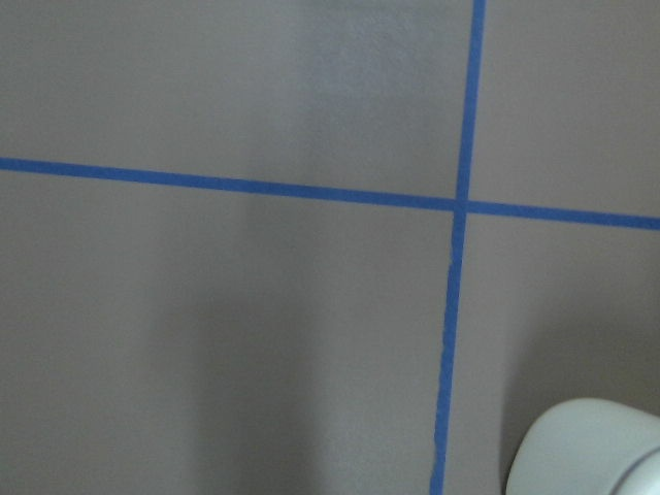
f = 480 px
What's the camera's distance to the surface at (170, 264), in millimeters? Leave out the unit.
373
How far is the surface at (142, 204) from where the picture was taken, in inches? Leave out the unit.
14.8
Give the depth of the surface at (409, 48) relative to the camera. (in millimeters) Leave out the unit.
382
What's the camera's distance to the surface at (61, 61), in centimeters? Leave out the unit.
38.5
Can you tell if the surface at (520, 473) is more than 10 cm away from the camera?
Yes.
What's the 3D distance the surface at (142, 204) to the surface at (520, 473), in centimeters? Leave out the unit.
34.3
